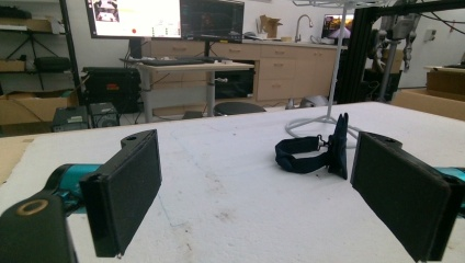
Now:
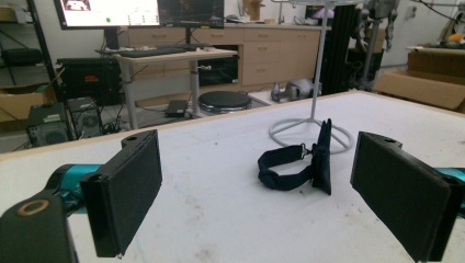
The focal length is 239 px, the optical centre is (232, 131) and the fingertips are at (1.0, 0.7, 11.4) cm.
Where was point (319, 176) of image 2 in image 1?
[336, 160]
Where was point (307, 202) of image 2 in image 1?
[323, 183]
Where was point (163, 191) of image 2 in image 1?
[184, 167]
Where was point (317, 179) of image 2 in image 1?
[333, 165]
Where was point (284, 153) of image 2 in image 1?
[301, 143]
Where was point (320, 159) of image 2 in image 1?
[337, 145]
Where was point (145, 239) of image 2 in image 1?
[168, 201]
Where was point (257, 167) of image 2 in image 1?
[274, 152]
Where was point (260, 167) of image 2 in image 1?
[277, 151]
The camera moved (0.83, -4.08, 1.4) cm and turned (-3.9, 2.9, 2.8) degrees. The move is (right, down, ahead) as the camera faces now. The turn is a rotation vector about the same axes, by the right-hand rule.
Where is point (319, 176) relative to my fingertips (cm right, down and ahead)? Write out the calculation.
In image 1: (336, 160)
Lens distortion: small
Without the rotation = (336, 160) rotated by (3.9, -2.9, -2.8) degrees = (322, 139)
Disparity in y = 139 − 176 = -37 px
Pixels from centre = 139 − 131 = 8 px
Depth = (focal length × move down − pixels from centre × move ahead) ÷ disparity = (239 × (-4.08) − 8 × 1.4) ÷ (-37) = (-975.12 − 11.2) ÷ (-37) = -986.32 ÷ (-37) = 26.7 cm
Right of the camera = (x − centre x) × depth ÷ focal length = (319 − 232) × 26.7 ÷ 239 = 9.7 cm
Down from the camera = (y − centre y) × depth ÷ focal length = (176 − 131) × 26.7 ÷ 239 = 5.0 cm
From the fingertips = (right, down, depth) − fingertips = (9.7, 5.0, 26.7) − (1.0, 0.7, 11.4) = (8.7, 4.3, 15.3) cm
Would the fingertips close on that exact spot? no
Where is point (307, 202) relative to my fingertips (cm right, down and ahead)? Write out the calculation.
In image 1: (323, 183)
Lens distortion: small
Without the rotation = (323, 183) rotated by (3.9, -2.9, -2.8) degrees = (310, 161)
Disparity in y = 161 − 202 = -41 px
Pixels from centre = 161 − 131 = 30 px
Depth = (focal length × move down − pixels from centre × move ahead) ÷ disparity = (239 × (-4.08) − 30 × 1.4) ÷ (-41) = (-975.12 − 42) ÷ (-41) = -1017.12 ÷ (-41) = 24.8 cm
Right of the camera = (x − centre x) × depth ÷ focal length = (307 − 232) × 24.8 ÷ 239 = 7.8 cm
Down from the camera = (y − centre y) × depth ÷ focal length = (202 − 131) × 24.8 ÷ 239 = 7.4 cm
From the fingertips = (right, down, depth) − fingertips = (7.8, 7.4, 24.8) − (1.0, 0.7, 11.4) = (6.8, 6.7, 13.4) cm
Would the fingertips close on that exact spot? no
